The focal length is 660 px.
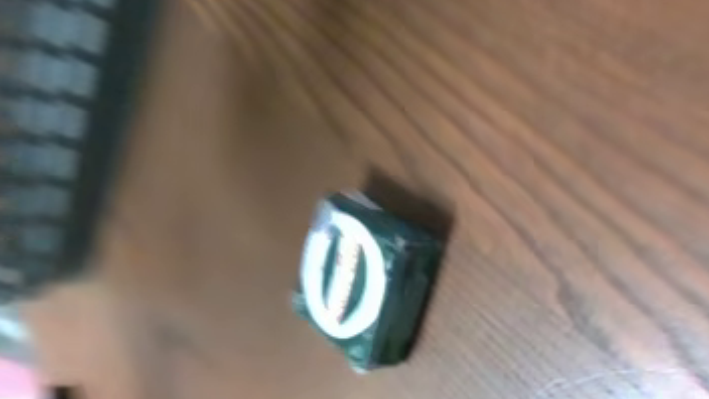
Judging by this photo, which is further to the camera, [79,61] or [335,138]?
[79,61]

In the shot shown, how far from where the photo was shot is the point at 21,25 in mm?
468

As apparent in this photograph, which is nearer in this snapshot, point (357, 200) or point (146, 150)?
point (357, 200)

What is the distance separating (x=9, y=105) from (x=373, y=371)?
0.346 meters

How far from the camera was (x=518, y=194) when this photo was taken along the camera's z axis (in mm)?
256

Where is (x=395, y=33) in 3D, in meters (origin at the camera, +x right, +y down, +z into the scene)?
(0.021, -0.080, 0.318)

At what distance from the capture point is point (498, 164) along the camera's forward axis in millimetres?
265

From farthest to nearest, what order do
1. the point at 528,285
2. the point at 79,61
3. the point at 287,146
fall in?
the point at 79,61 → the point at 287,146 → the point at 528,285

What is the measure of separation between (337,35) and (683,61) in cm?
19.1

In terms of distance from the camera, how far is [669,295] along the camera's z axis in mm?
207

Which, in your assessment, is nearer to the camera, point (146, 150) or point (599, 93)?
point (599, 93)

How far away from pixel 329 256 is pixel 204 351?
0.598 ft

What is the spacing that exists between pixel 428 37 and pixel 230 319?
0.223 m

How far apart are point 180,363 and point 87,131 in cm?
20.6

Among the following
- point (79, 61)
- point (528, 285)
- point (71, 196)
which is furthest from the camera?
point (71, 196)

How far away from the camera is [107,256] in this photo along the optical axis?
1.934 ft

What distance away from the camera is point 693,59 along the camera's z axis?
0.206 m

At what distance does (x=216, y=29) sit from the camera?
0.460m

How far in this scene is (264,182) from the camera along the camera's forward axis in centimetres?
40.0

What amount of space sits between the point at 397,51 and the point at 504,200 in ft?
0.323

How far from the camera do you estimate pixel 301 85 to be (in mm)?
376

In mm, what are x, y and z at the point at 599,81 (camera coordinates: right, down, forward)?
(89, -43, 232)

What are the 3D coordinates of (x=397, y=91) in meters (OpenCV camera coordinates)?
(0.021, -0.052, 0.314)
